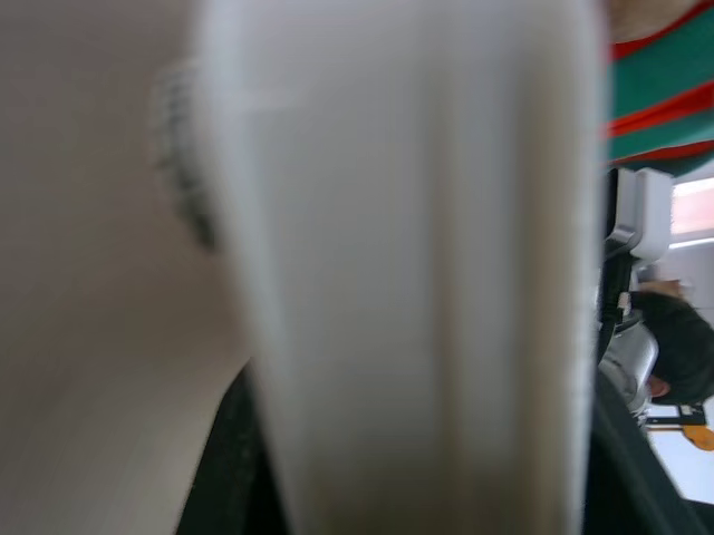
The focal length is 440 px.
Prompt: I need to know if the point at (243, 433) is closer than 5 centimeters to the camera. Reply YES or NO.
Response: NO.

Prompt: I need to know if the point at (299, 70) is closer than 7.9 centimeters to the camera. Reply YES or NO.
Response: YES.

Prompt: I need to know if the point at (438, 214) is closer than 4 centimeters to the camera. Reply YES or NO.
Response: NO.

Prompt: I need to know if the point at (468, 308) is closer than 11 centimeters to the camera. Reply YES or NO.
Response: YES.

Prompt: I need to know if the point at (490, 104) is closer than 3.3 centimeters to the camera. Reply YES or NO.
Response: NO.

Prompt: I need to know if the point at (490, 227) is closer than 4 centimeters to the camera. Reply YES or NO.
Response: NO.

